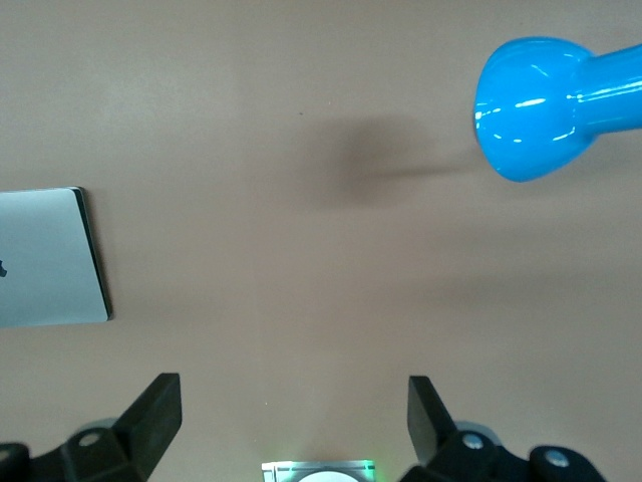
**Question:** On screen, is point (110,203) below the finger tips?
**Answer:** no

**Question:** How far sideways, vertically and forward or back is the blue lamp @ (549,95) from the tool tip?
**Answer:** 0.179m right, then 0.153m up, then 0.137m forward

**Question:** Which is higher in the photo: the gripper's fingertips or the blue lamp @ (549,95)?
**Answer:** the blue lamp @ (549,95)

